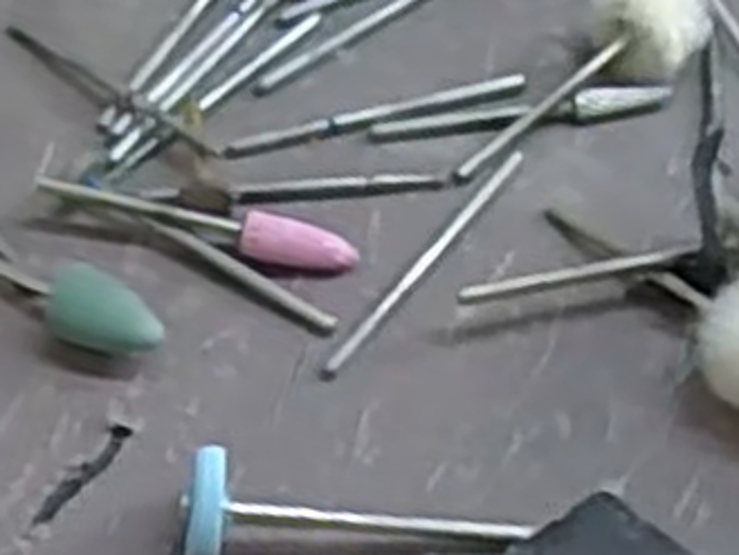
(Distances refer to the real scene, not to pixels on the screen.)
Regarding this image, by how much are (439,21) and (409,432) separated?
0.070 m

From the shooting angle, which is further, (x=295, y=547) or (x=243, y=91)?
(x=243, y=91)

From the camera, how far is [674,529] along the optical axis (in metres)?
0.202

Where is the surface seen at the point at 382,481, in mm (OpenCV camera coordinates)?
(2, 25, 205)

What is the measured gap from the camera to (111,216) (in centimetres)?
22.6

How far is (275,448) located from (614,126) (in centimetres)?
7.1

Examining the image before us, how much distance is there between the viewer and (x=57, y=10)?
24.6cm

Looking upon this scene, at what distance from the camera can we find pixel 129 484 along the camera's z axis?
20.3cm

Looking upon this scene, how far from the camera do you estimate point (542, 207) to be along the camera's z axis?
0.749ft

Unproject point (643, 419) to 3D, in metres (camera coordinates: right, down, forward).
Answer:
(0.035, 0.018, 0.210)

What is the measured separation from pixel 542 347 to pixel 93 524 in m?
0.062

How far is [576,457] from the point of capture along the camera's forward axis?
8.15 inches

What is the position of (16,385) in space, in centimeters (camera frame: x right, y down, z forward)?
(-4.6, 1.4, 21.0)

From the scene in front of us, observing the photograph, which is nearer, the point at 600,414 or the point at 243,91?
the point at 600,414

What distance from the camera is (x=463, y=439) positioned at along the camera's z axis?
0.208 meters

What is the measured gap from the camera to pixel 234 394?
0.692 ft

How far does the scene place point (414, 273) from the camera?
22.1 cm

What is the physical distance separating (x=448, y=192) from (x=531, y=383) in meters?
0.032

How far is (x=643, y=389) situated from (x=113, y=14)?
0.098m

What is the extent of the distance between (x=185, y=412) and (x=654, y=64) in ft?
0.273
